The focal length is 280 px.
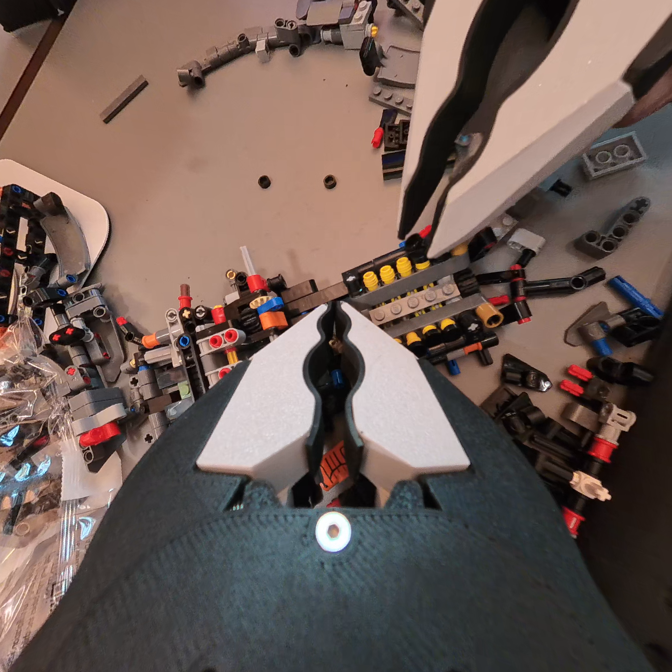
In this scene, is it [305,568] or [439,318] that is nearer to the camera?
[305,568]

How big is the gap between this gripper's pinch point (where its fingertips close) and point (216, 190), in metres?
0.128

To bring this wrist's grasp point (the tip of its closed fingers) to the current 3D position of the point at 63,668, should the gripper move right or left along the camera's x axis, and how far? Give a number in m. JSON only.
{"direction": "left", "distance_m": 0.035}

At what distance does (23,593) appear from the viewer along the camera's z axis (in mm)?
142

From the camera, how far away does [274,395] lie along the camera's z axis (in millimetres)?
82

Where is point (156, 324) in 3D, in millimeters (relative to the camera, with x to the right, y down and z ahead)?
(-122, -7, 191)

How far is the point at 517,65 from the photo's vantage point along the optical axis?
9.8cm

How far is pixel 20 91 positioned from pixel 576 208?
46.0 cm

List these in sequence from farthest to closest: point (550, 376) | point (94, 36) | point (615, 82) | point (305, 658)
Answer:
point (94, 36), point (550, 376), point (615, 82), point (305, 658)

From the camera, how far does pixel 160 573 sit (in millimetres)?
44

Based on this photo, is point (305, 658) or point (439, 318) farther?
point (439, 318)

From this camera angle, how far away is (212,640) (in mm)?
38

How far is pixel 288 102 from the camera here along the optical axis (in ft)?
0.634

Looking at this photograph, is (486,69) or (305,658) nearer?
(305,658)

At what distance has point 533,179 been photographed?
85 mm

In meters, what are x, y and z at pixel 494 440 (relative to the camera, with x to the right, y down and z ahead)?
(0.039, 0.025, 0.069)

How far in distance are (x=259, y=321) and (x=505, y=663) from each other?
0.131m

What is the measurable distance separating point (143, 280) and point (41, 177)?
0.475 feet

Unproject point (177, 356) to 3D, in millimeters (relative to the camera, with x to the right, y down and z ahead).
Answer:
(-81, 10, 144)

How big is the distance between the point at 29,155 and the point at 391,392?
0.369 metres

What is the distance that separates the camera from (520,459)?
0.065m

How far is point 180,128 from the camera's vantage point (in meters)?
0.211

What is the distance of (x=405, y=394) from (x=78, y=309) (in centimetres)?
21.9

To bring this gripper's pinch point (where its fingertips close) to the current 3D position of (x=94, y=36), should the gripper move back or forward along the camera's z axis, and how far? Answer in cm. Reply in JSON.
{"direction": "forward", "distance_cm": 9.7}

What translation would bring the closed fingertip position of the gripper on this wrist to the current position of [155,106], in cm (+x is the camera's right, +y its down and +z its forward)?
(-14.1, -16.3, 6.8)

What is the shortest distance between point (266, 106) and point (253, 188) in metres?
0.062

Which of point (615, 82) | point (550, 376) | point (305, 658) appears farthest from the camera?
point (550, 376)
